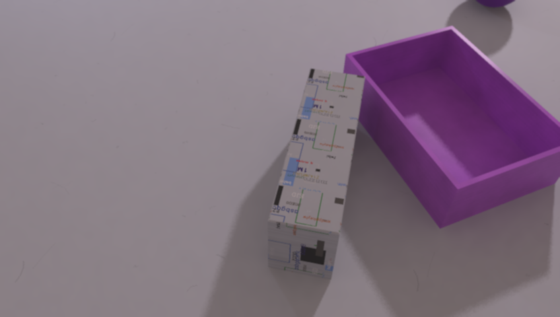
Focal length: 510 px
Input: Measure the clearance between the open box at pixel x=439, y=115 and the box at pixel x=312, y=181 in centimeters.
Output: approximately 0.6 cm
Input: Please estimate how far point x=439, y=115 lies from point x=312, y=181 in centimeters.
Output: approximately 18.3 cm
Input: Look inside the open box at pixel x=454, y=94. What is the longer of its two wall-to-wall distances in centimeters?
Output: approximately 15.5 cm
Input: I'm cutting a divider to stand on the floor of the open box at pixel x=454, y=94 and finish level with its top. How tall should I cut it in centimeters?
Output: approximately 4.5 cm
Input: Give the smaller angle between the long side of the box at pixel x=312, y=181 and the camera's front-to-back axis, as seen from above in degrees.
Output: approximately 11 degrees
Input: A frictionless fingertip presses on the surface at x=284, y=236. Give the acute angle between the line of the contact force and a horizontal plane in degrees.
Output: approximately 0 degrees
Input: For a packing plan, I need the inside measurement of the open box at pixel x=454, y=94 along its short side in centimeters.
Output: approximately 10.5 cm
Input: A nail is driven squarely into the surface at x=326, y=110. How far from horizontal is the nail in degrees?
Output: approximately 90 degrees
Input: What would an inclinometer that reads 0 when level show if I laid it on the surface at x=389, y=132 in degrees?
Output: approximately 90 degrees
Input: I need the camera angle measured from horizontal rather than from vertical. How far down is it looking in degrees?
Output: approximately 49 degrees
